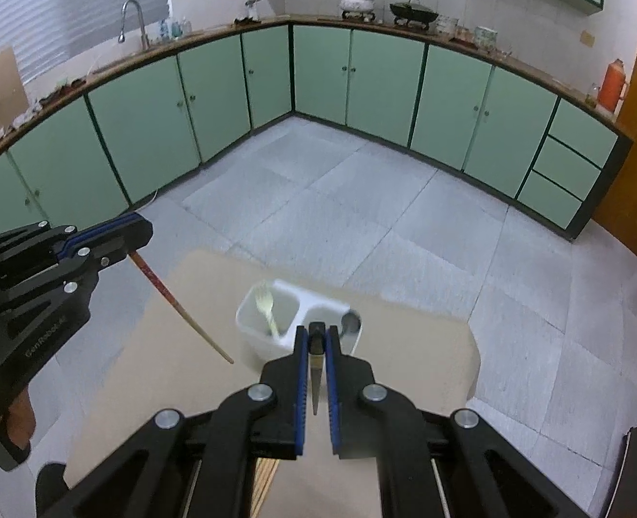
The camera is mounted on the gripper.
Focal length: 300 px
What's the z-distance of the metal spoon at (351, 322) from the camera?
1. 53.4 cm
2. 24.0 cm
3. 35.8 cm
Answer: 3.
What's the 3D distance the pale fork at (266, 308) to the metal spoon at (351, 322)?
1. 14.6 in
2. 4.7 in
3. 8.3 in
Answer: 2.
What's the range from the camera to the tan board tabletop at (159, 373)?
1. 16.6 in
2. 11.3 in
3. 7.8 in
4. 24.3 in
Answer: 1.
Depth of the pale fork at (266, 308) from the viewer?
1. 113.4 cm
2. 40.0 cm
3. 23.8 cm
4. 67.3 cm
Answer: 2.
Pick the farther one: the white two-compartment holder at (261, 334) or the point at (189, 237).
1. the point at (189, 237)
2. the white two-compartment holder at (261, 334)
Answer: 1.
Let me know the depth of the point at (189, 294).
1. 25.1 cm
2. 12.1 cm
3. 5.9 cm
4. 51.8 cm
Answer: 4.
